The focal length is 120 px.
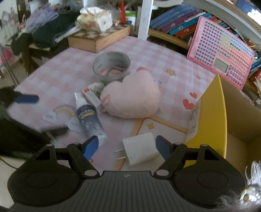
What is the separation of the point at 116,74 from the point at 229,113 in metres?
0.271

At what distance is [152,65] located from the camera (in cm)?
36.2

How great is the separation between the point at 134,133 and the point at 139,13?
22.31 inches

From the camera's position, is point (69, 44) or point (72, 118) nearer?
point (72, 118)

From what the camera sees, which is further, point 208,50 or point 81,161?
point 208,50

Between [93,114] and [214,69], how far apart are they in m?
0.503

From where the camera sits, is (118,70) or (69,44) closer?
(118,70)

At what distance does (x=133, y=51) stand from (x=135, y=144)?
34.3 centimetres

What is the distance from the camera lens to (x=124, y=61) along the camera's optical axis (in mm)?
257

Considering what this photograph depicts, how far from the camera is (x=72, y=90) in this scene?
27.0cm

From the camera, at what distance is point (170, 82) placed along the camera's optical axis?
32.1 cm

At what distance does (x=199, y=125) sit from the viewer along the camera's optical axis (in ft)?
0.574

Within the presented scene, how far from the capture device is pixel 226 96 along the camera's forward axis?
183 millimetres

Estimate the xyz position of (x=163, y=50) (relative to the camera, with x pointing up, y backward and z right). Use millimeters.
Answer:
(239, -444, 153)

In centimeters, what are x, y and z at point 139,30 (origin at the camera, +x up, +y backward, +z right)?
(35.0, -46.5, 6.0)

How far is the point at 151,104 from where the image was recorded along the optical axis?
19.8 cm

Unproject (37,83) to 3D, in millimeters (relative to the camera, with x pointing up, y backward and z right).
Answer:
(75, -279, -255)

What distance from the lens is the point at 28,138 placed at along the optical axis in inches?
3.66

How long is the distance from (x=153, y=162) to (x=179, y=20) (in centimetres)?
57.8

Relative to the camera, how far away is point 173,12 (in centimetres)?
39.4

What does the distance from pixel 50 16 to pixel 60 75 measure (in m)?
0.401

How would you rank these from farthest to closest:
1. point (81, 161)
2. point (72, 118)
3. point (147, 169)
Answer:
1. point (72, 118)
2. point (147, 169)
3. point (81, 161)

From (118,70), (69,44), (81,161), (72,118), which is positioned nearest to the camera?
(81,161)
